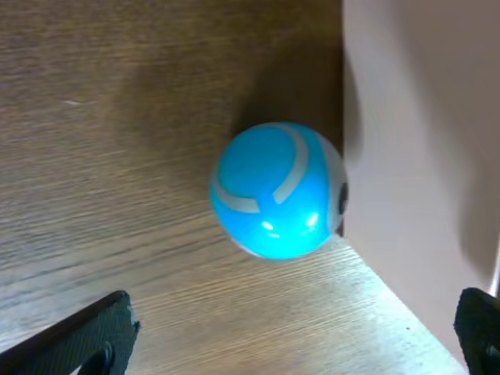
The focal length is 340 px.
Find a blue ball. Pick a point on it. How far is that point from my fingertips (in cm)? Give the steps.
Where the fingertips would meet: at (294, 307), depth ≈ 9.5 cm
Blue ball: at (278, 181), depth ≈ 12.6 cm
Ahead = object depth − fingertip depth = 12.6 − 9.5 = 3.1 cm
Right of the fingertips ≈ -0.6 cm
Down from the fingertips ≈ -3.6 cm
Distance = √(ahead² + right² + down²) = √(3.1² + (-0.6)² + (-3.6)²) = 4.8 cm
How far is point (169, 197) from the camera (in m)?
0.17
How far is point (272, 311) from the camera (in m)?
0.21
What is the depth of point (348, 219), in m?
0.20
